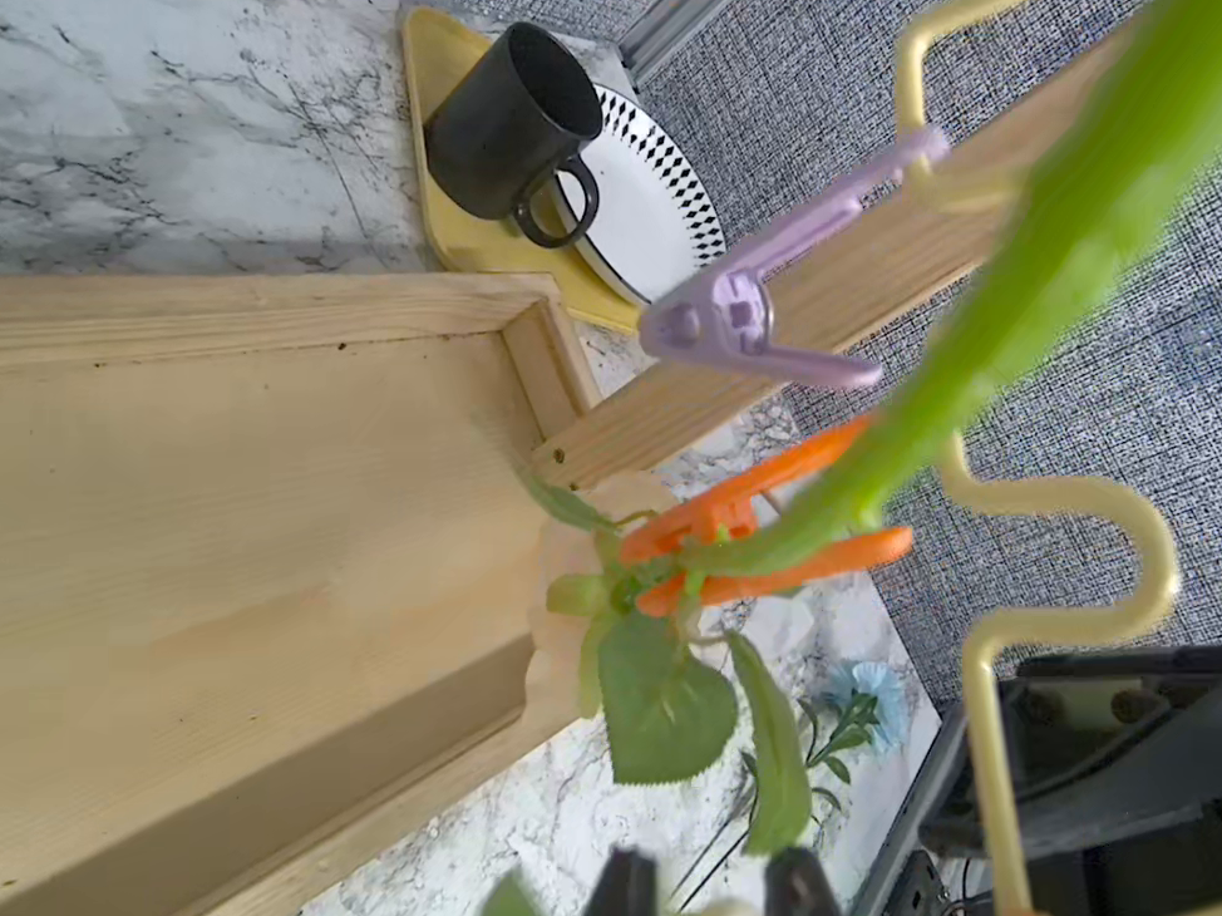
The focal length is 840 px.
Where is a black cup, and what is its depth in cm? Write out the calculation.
Location: (516, 126)
Edge pixels: (473, 214), (589, 79)
Size in pixels = sqrt((589 - 473)^2 + (214 - 79)^2) = 178 px
Physical size ≈ 11.5 cm
Depth = focal length * physical size / size in pixels = 840 * 11.5 / 178 = 54.3 cm
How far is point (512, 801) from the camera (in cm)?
43.0
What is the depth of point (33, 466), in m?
0.324
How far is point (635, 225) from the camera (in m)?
0.695
